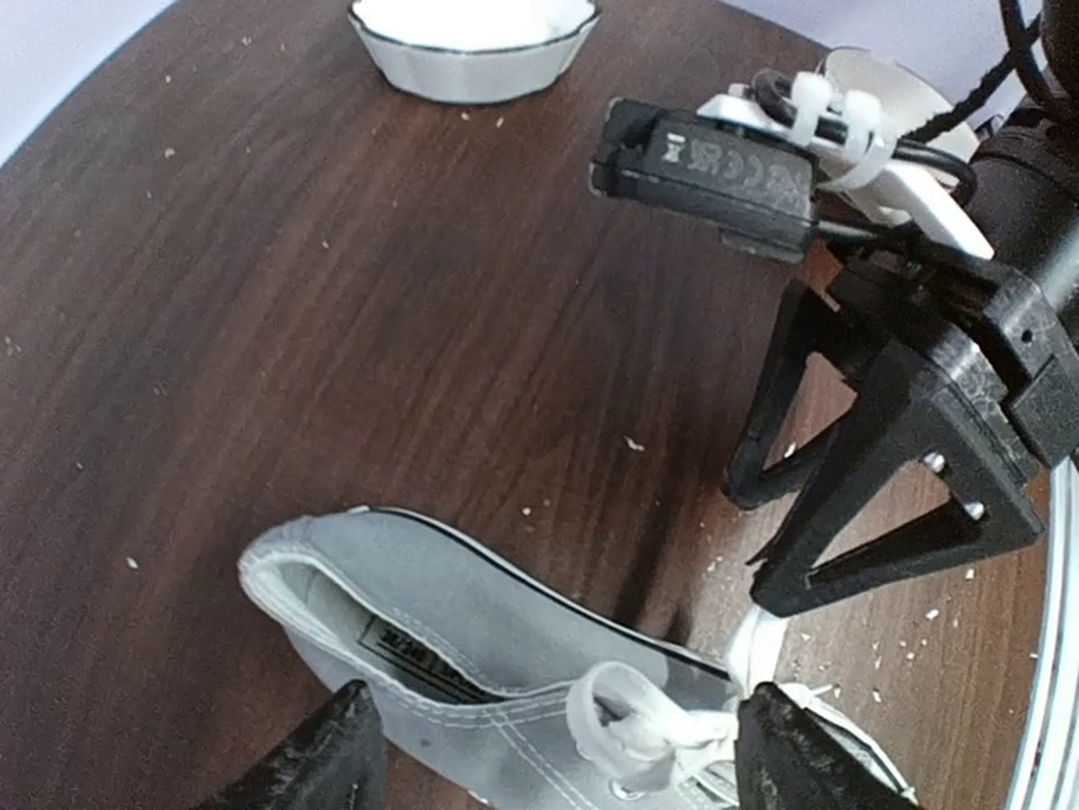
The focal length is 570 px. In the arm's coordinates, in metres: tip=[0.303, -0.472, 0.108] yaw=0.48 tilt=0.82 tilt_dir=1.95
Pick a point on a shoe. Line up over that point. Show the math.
Shoe: at (545, 707)
Where the gripper would land: (541, 696)
Error right in the picture ≈ 0.001 m
Error up in the picture ≈ -0.003 m
Picture right, in the arm's axes = (cos(yaw), sin(yaw)) = (cos(0.48), sin(0.48)) = (0.887, 0.462)
Picture up, in the arm's axes = (-sin(yaw), cos(yaw)) = (-0.462, 0.887)
Move = error right × picture right + error up × picture up = 0.001 × (0.887, 0.462) + (-0.003) × (-0.462, 0.887) = (0.002, -0.002) m
Goal = tip + move = (0.303, -0.472) + (0.002, -0.002) = (0.305, -0.474) m
Length of the move = √(0.002² + (-0.002)²) = 0.003 m
Lined up to begin with (within 0.02 m)? 0.003 < 0.02, so yes
